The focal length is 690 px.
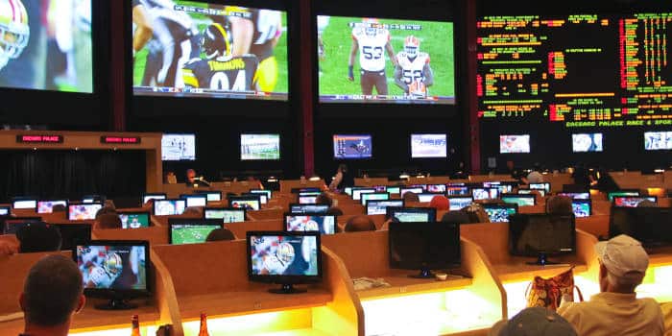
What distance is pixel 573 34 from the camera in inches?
831

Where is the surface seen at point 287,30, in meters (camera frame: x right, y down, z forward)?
(-1.42, -4.04, 20.23)

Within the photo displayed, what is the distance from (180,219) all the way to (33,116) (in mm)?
11451

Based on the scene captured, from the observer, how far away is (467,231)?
211 inches

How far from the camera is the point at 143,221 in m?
7.79

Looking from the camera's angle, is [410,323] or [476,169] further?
[476,169]

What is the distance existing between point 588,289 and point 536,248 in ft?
1.64

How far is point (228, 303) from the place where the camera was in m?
4.19

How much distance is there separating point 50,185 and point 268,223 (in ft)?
34.9

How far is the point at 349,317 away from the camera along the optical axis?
4125mm

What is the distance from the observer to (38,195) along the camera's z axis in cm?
1574

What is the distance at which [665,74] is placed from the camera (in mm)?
20844

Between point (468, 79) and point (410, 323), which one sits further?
point (468, 79)

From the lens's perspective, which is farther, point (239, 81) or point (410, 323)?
point (239, 81)

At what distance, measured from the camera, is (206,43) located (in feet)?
61.2

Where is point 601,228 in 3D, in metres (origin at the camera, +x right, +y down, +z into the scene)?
(2.27, 0.52, 5.91)

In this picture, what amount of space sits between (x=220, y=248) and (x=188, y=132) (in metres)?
15.4

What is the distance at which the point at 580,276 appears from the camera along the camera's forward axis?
17.9 ft

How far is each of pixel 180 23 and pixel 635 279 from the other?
16.9 m

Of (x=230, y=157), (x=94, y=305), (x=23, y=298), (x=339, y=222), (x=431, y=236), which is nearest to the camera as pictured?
(x=23, y=298)

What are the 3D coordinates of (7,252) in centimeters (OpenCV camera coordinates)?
(-190, 49, 400)

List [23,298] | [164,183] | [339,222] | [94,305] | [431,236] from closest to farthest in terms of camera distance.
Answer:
[23,298] < [94,305] < [431,236] < [339,222] < [164,183]

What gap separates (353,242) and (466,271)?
840 mm
